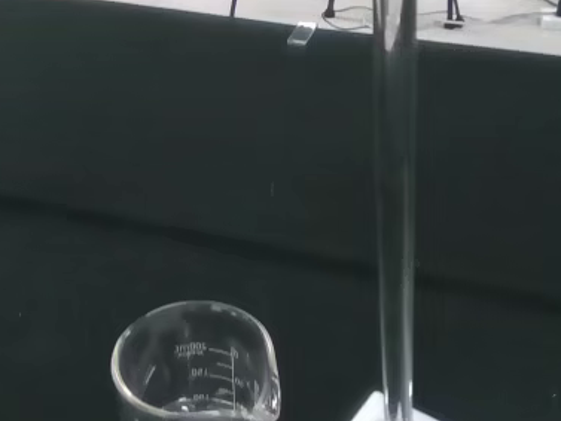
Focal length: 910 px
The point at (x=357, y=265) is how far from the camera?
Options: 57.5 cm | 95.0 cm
57.5 cm
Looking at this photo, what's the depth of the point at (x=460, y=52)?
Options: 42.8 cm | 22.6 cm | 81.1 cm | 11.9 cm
81.1 cm
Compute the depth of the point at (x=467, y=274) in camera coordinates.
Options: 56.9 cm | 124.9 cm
56.9 cm
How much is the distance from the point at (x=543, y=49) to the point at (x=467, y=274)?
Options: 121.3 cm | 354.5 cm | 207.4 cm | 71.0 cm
207.4 cm
